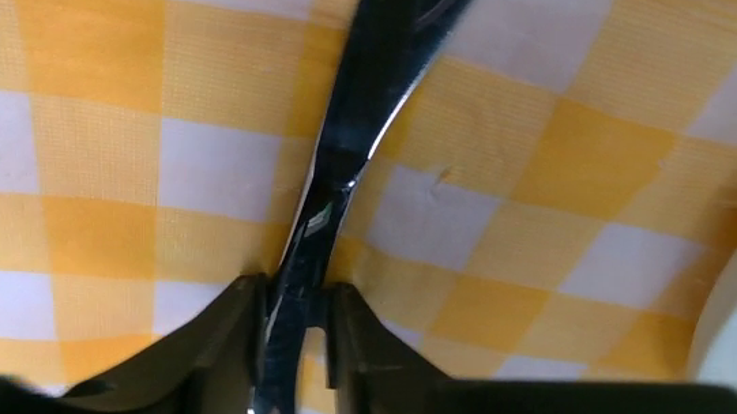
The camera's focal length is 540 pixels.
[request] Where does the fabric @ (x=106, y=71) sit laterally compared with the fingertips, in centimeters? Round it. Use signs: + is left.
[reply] +3
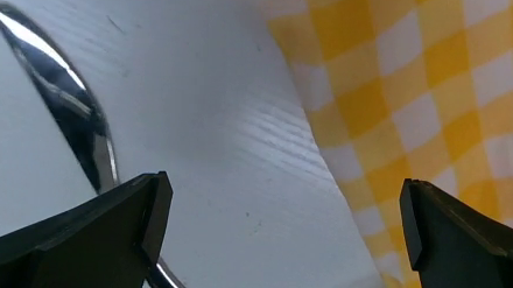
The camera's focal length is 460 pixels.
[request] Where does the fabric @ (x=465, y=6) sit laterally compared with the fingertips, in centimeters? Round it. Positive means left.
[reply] -9
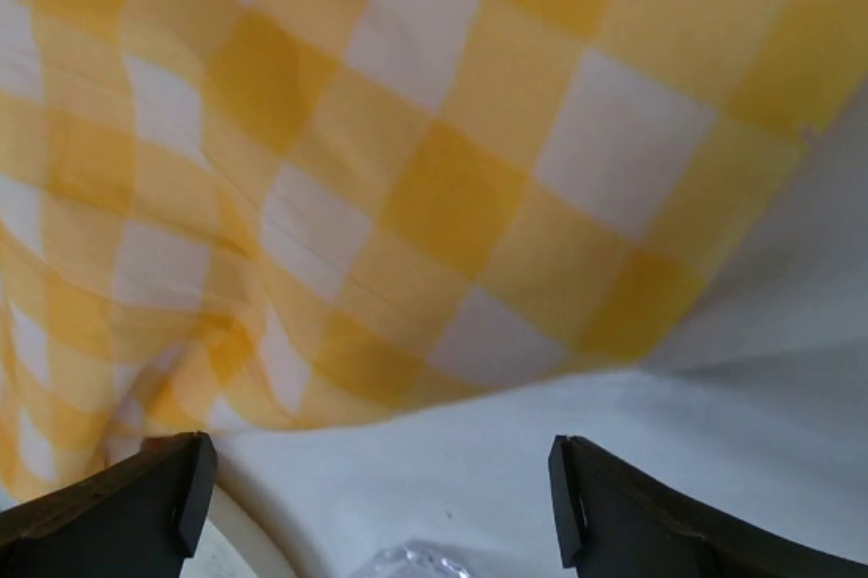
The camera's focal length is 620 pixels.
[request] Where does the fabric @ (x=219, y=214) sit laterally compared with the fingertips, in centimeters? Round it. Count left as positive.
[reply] +5
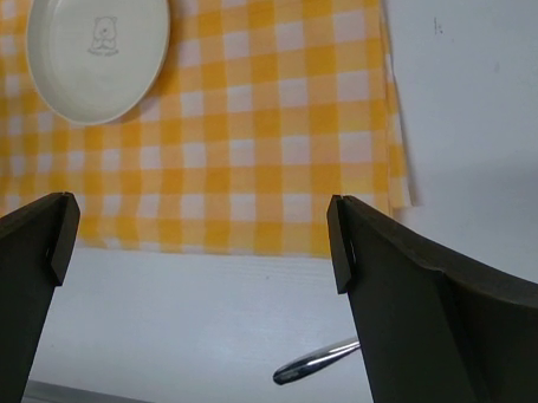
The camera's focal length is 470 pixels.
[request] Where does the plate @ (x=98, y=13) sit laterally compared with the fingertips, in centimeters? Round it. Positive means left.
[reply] +13
